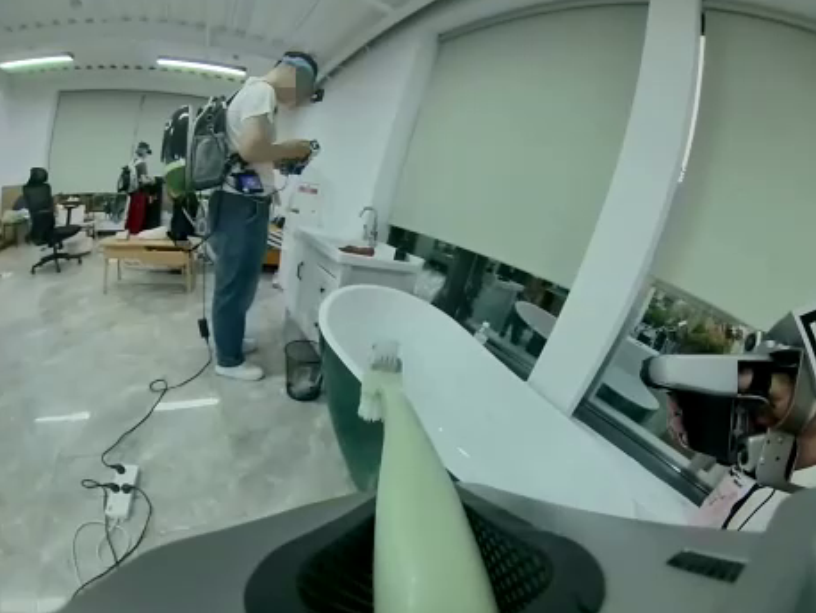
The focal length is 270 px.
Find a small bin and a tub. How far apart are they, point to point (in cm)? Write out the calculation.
Small bin: at (303, 360), depth: about 128.2 cm
Tub: at (497, 435), depth: about 109.4 cm
Offset across the image: about 96.8 cm
Depth offset = 128.2 - 109.4 = 18.8 cm
Total distance = sqrt(offset across the image^2 + depth offset^2) = sqrt(96.8^2 + 18.8^2) = 98.6 cm
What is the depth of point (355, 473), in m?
0.930
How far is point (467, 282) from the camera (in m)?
1.686
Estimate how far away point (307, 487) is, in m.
0.948
